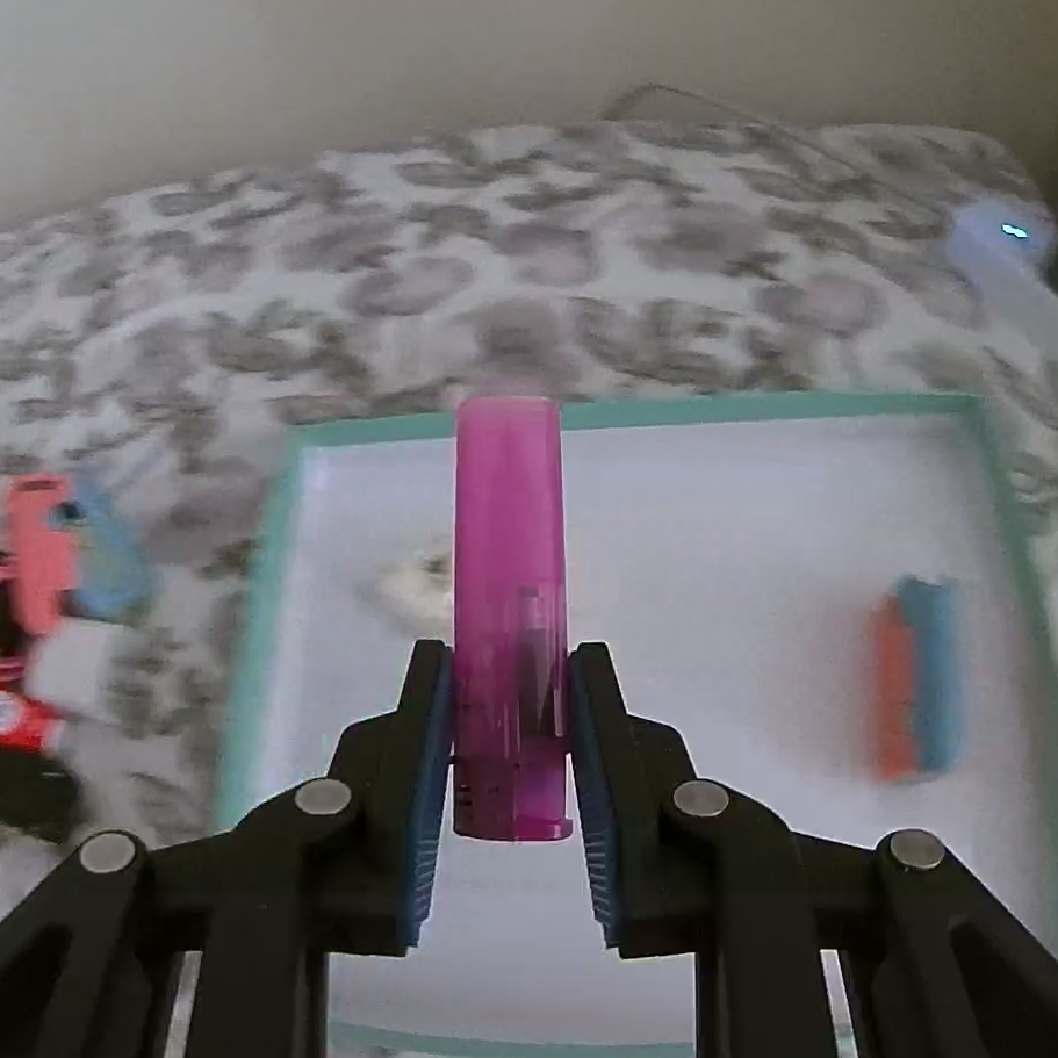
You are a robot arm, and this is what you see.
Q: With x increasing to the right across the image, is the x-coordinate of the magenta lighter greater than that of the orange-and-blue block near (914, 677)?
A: no
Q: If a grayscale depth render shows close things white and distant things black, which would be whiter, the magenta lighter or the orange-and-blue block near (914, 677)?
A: the magenta lighter
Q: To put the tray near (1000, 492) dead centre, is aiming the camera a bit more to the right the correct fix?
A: yes
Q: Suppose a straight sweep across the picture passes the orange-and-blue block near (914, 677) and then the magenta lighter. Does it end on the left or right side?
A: left
